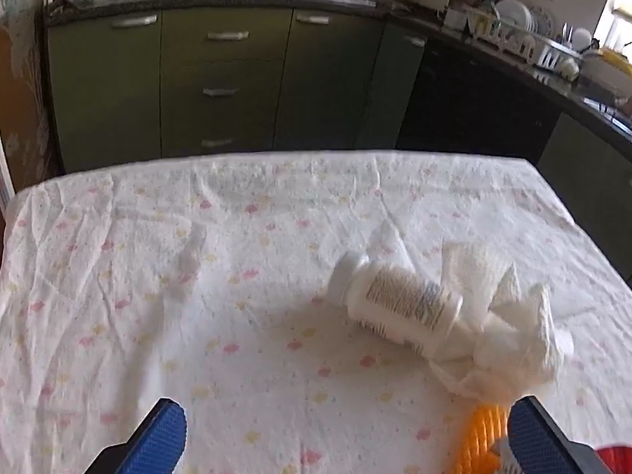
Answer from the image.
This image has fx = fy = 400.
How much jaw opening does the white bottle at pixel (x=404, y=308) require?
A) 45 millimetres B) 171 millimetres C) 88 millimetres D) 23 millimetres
A
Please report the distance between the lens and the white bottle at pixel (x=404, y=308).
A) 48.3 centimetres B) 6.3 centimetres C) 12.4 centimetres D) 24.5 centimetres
D
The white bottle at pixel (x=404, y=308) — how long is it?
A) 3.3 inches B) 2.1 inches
A
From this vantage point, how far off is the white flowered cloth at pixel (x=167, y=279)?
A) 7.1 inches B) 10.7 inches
B
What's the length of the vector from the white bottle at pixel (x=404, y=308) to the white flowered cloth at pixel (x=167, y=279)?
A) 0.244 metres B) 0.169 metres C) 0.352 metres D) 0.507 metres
B
